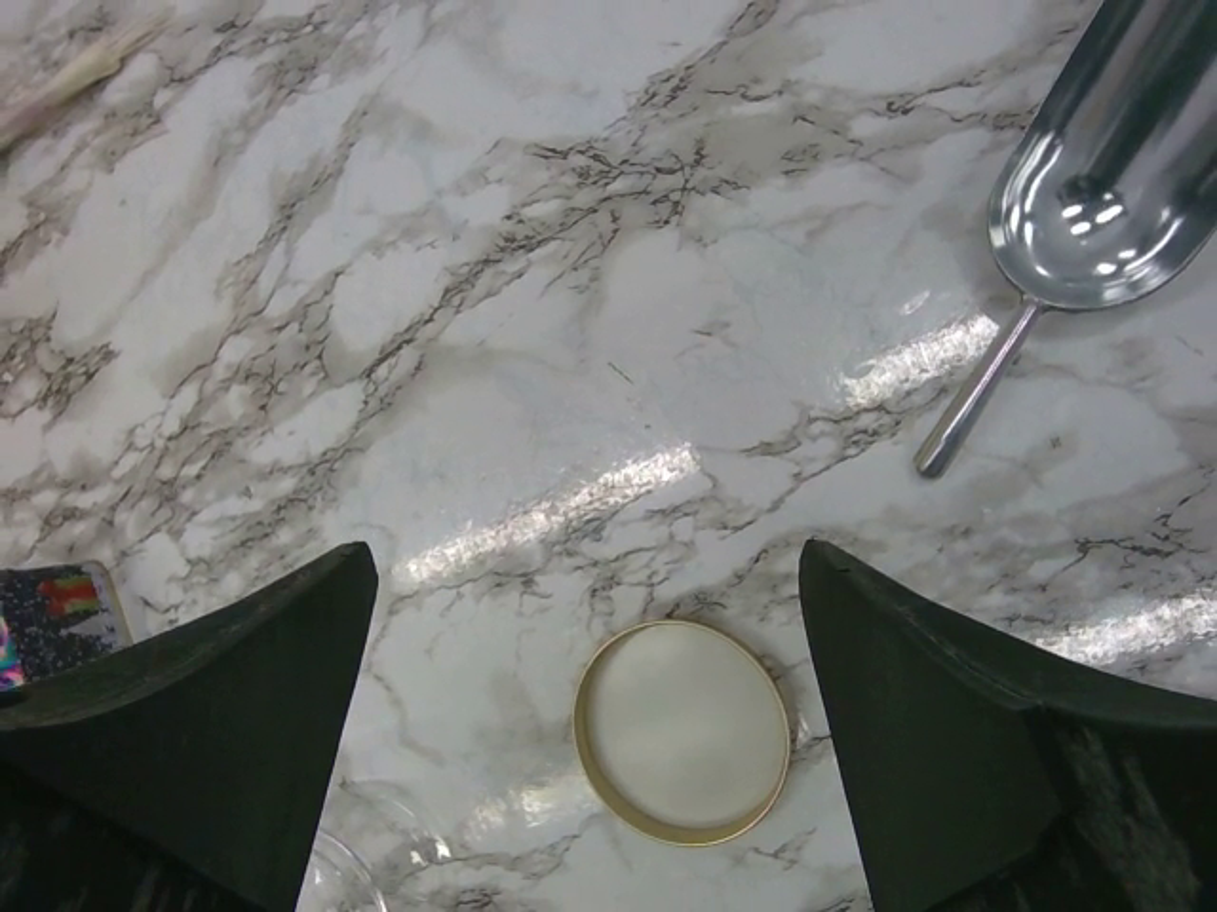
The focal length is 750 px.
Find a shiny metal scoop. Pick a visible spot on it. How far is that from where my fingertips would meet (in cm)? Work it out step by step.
Where the fingertips would meet: at (583, 558), depth ≈ 14.9 cm
Shiny metal scoop: at (1105, 194), depth ≈ 22.8 cm
Ahead = object depth - fingertip depth = 22.8 - 14.9 = 7.9 cm
Right of the fingertips ≈ 15.8 cm
Down from the fingertips ≈ -10.2 cm
Total distance = sqrt(ahead^2 + right^2 + down^2) = sqrt(7.9^2 + 15.8^2 + (-10.2)^2) = 20.4 cm
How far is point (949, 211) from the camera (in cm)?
26.2
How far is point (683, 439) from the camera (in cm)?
29.4
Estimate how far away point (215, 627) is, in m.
0.099
